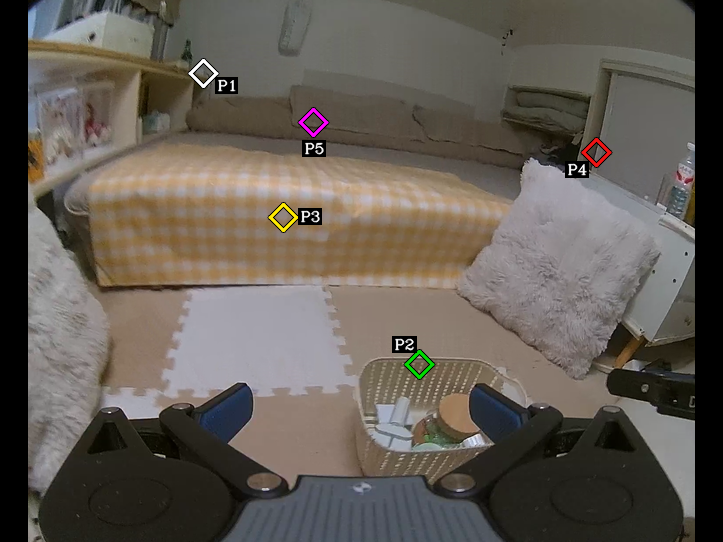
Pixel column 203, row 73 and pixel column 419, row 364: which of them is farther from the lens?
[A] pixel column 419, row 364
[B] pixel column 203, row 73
B
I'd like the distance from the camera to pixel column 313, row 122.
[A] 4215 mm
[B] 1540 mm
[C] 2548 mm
B
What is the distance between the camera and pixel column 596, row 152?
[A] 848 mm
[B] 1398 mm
B
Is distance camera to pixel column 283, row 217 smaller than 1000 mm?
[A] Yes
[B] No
A
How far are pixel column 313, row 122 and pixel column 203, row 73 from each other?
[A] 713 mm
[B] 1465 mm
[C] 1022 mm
A
